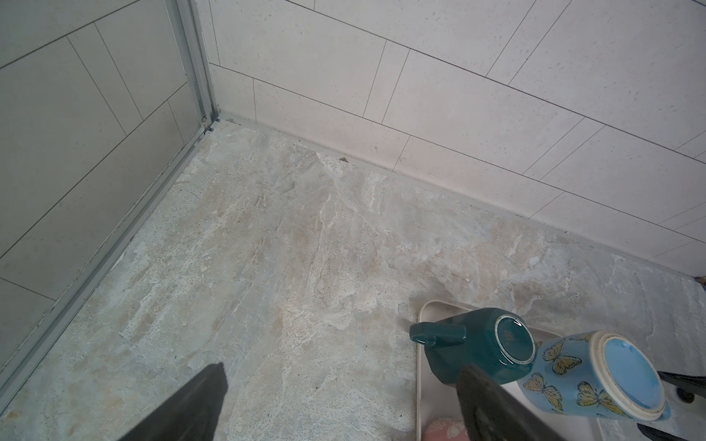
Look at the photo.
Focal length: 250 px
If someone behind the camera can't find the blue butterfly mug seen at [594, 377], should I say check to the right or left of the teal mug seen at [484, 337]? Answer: right
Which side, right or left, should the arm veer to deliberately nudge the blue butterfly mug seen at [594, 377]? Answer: right
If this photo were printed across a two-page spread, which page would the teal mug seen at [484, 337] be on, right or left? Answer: right
